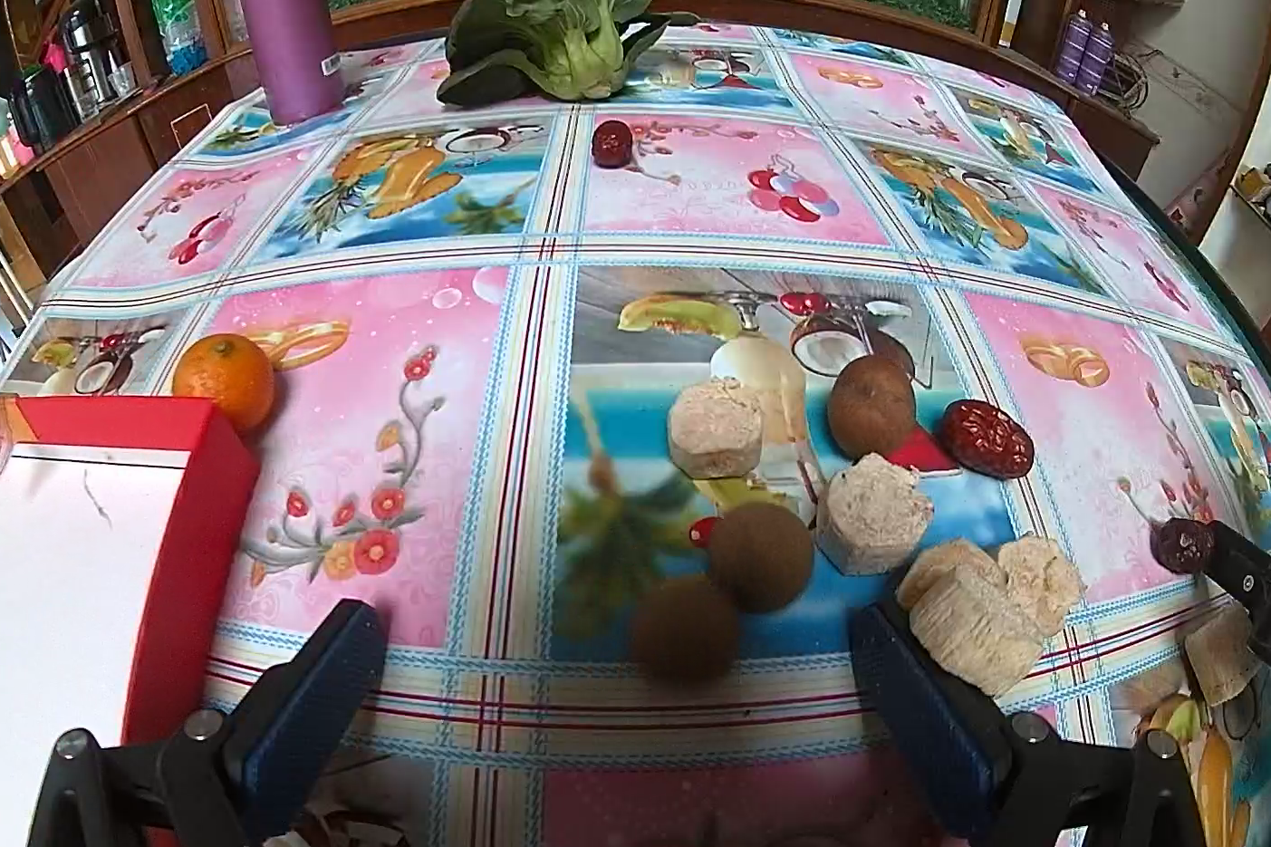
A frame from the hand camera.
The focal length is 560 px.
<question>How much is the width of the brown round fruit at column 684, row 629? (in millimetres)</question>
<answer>21</answer>
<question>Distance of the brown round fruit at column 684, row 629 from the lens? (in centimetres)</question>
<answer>10</answer>
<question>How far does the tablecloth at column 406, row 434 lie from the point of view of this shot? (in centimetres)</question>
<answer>14</answer>
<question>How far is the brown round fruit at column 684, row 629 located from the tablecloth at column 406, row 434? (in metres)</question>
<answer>0.09</answer>
